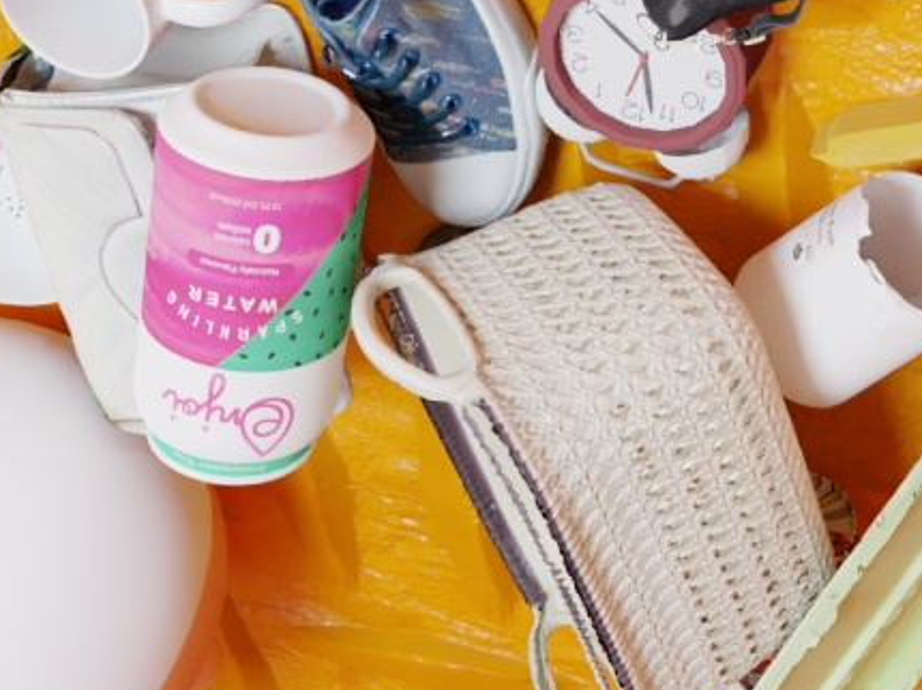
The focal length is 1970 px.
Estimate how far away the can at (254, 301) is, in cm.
83.7
